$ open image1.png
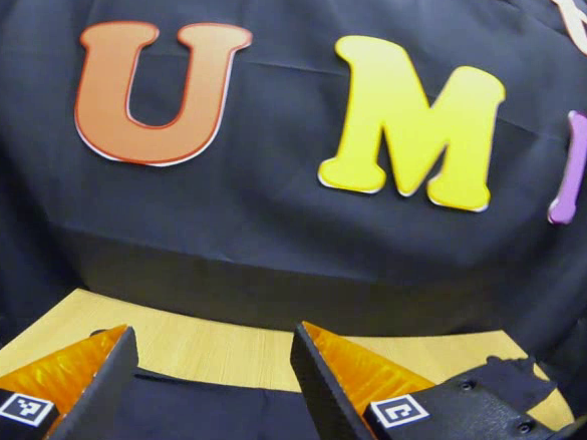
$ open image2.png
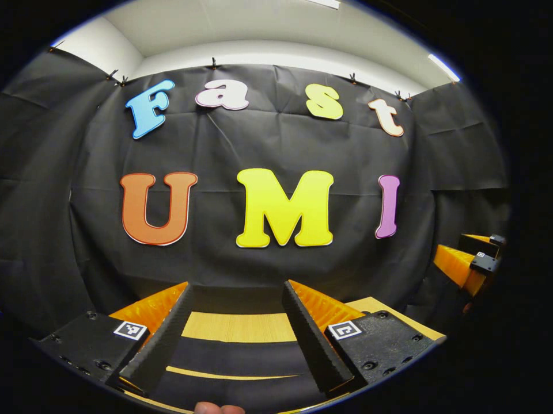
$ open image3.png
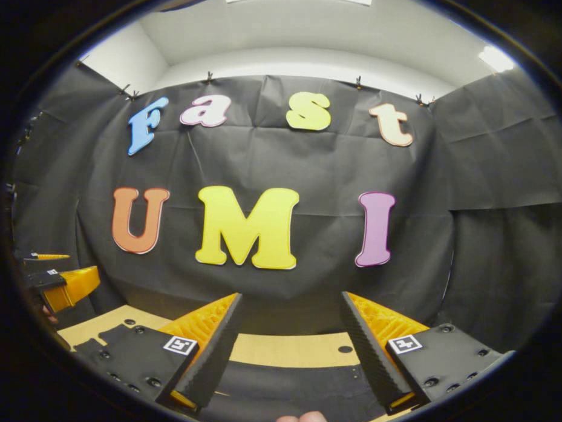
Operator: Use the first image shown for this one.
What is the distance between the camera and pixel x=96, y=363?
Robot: Pixel x=96, y=363 appears at a camera distance of 9.6 cm.
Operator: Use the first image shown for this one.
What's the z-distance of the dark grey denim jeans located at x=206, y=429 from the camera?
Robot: As far as I can tell, the dark grey denim jeans located at x=206, y=429 are 33.7 cm from the camera.
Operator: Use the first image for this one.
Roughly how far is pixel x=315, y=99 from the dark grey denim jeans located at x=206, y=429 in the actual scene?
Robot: The distance separating pixel x=315, y=99 and the dark grey denim jeans located at x=206, y=429 is roughly 57.8 cm.
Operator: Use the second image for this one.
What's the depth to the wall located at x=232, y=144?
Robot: Measured from the camera, the wall located at x=232, y=144 is 63.9 cm away.
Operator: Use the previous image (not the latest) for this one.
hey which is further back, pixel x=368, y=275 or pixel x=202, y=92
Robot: Seen from the camera, of pixel x=368, y=275 and pixel x=202, y=92 the further one is pixel x=368, y=275.
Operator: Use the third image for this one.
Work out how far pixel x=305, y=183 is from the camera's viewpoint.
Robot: Pixel x=305, y=183 appears at a camera distance of 69.8 cm.
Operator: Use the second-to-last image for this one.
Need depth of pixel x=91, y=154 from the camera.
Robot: Along the camera's viewing axis, pixel x=91, y=154 is 47.7 cm out.
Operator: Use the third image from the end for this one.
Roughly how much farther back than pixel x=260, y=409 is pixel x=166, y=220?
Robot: The distance from the camera to pixel x=166, y=220 minus the distance to pixel x=260, y=409 comes out to 10.4 cm.
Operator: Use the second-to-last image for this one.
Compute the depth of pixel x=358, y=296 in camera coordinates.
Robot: The image puts pixel x=358, y=296 at a depth of 73.1 cm.
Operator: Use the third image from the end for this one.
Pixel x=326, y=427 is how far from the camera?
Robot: Seen from the camera, pixel x=326, y=427 lies at a depth of 9.2 cm.
